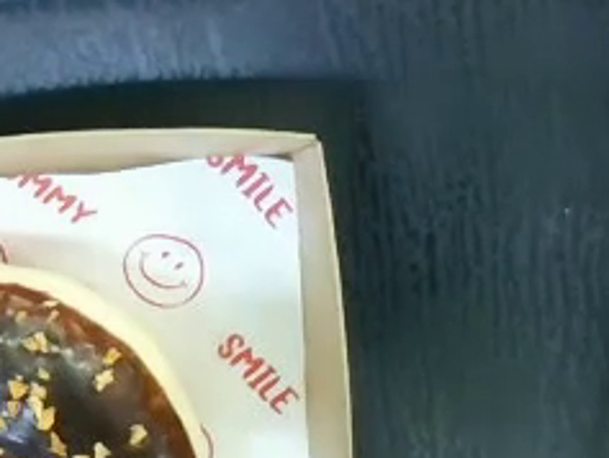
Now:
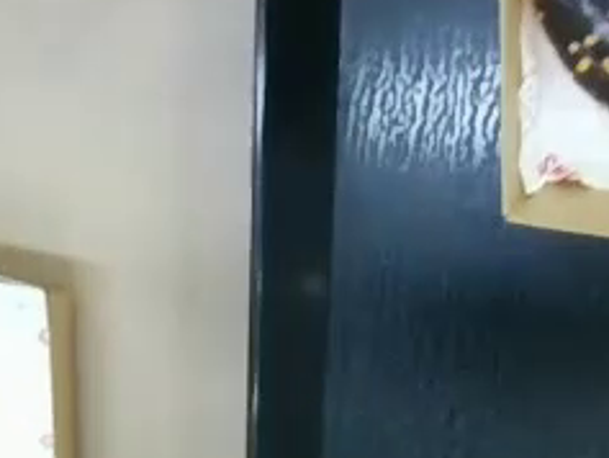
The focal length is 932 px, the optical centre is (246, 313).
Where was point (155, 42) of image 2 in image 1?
out of view
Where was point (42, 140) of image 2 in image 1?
out of view
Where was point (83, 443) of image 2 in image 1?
out of view
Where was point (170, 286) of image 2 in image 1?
out of view
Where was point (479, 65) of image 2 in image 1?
out of view
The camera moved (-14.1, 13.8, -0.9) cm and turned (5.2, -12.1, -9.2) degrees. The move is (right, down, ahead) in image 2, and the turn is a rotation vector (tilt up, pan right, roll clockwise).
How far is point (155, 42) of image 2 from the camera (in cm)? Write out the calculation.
Match in image 1: out of view, so can't triangulate
Depth by eye ≈ 30.1 cm
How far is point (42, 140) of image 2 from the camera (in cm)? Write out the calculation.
Match in image 1: out of view, so can't triangulate
Depth by eye ≈ 32.6 cm
